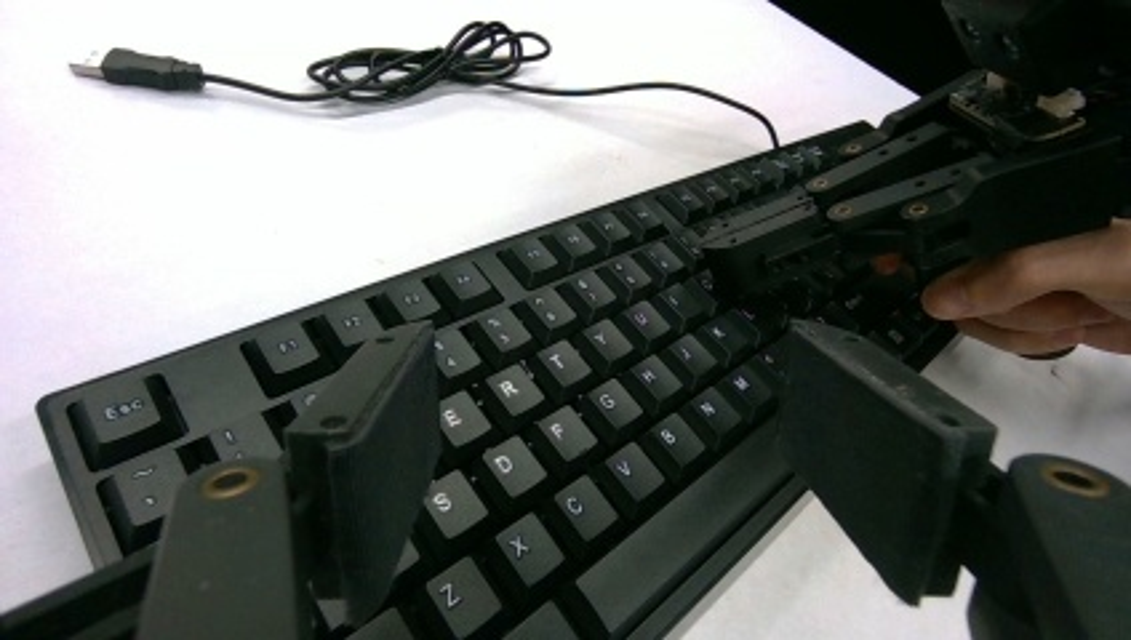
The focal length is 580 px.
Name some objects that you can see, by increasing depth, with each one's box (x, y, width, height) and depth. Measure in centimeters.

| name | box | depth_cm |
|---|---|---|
| black computer keyboard | [37, 123, 913, 514] | 16.9 |
| black USB cable | [69, 21, 710, 128] | 31.1 |

